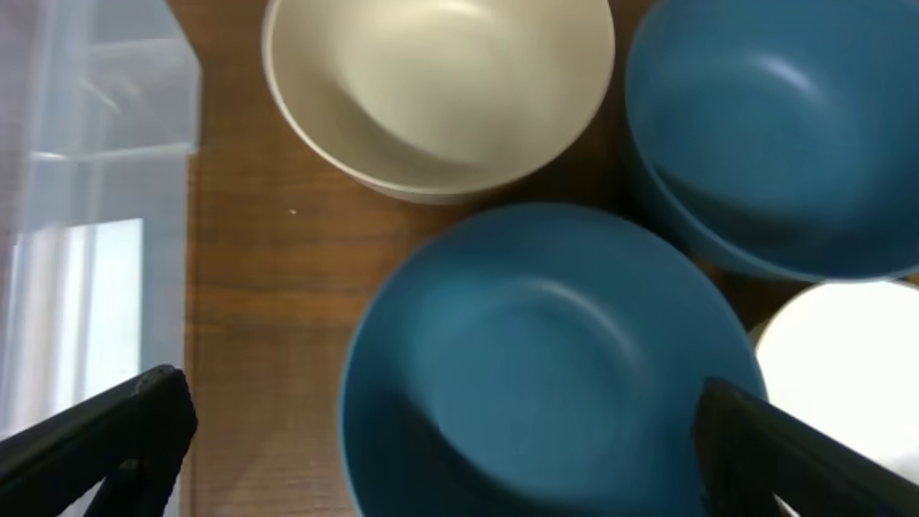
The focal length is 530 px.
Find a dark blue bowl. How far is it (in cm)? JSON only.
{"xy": [545, 357], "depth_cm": 26.9}
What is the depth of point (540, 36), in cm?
29.7
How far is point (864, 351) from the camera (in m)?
0.257
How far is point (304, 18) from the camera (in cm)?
26.8
